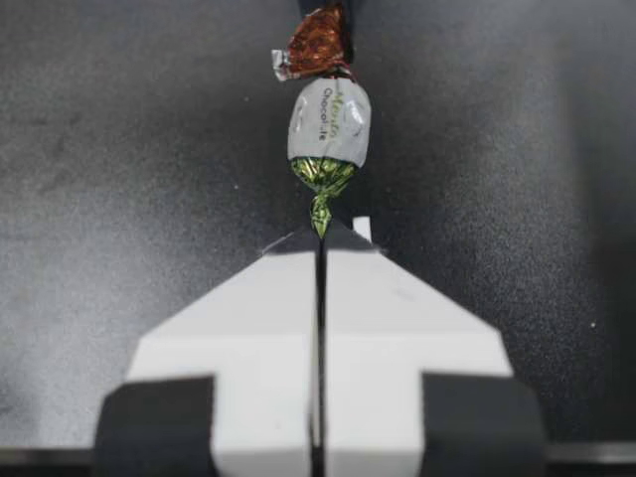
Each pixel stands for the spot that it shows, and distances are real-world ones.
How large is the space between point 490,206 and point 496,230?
0.015m

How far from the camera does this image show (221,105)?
0.404 m

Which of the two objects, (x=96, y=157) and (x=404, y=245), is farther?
(x=96, y=157)

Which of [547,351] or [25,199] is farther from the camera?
[25,199]

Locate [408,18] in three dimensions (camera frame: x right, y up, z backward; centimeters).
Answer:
(6.2, 15.1, -41.7)

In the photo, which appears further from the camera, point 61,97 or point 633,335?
point 61,97

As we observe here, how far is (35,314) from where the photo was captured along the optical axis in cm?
36.2

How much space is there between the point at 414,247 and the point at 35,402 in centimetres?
22.4

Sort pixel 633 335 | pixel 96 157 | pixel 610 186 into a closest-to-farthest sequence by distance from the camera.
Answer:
1. pixel 633 335
2. pixel 610 186
3. pixel 96 157

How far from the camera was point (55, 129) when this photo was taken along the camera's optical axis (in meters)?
0.410

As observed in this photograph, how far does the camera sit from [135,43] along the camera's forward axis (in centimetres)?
43.1

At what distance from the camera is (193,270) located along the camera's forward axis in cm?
36.3

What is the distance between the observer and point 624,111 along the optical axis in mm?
376

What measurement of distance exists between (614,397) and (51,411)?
293mm

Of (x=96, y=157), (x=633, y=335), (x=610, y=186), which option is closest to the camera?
(x=633, y=335)

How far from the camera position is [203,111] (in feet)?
1.325

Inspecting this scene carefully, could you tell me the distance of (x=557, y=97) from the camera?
38.3 cm

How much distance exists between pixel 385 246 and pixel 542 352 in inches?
3.93

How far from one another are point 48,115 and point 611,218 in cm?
35.3

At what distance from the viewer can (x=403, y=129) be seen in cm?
38.4

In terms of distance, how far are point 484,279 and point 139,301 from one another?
0.631 feet

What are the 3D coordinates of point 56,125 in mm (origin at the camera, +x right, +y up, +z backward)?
(-168, 79, -411)

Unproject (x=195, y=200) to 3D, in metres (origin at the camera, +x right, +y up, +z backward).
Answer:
(-0.072, 0.028, -0.380)
